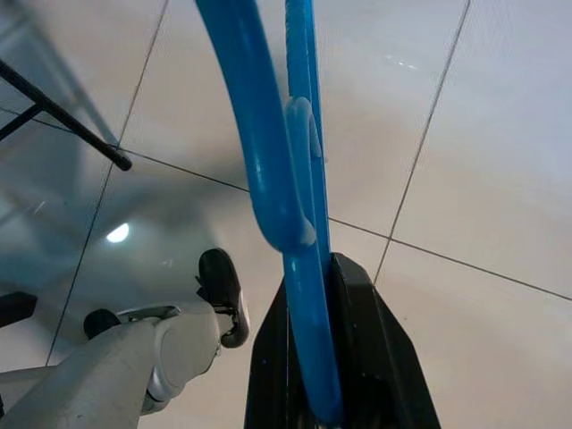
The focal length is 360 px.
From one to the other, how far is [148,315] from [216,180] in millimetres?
320

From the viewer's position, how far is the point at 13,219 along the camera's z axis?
692mm

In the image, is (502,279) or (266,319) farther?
(502,279)

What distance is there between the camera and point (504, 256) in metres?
0.667

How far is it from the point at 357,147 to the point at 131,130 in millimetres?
427

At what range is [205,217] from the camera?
67.8 cm

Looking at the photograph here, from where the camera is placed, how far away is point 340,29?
2.217ft

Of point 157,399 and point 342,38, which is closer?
point 157,399

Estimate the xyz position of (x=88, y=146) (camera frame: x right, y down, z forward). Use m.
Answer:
(-0.386, -0.124, 0.693)

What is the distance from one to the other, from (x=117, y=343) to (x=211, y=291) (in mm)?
355

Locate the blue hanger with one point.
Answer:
[260,152]

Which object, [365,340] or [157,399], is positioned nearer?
[365,340]

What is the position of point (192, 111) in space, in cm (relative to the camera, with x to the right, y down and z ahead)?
(-18.1, -18.7, 68.1)

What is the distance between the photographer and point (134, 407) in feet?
0.927

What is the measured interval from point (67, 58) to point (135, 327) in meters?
0.611

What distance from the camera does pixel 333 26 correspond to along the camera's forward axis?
0.675 m

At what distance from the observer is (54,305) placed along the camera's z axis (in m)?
0.689

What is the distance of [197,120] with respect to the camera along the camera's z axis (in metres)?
0.680
